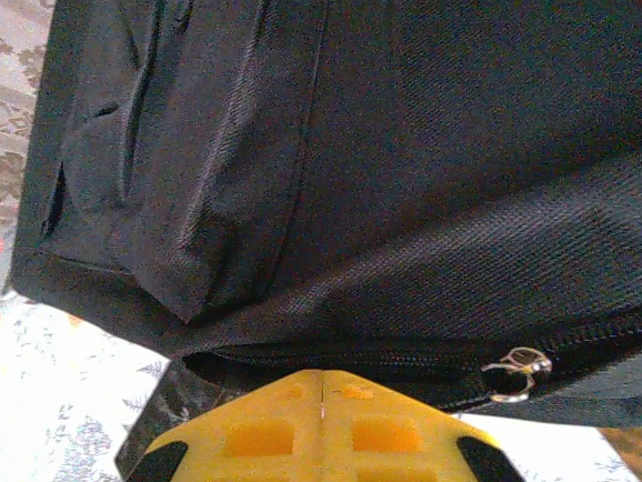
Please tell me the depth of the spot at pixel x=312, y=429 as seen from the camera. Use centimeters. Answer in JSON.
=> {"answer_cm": 6.8}
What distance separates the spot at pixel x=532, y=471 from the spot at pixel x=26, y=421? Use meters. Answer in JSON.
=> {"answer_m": 0.479}
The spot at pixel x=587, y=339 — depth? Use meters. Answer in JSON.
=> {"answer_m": 0.106}
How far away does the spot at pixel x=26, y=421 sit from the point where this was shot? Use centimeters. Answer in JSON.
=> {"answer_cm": 44.5}
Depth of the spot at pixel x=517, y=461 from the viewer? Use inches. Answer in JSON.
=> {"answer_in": 8.3}
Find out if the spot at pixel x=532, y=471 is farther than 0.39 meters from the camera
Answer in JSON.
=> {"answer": false}
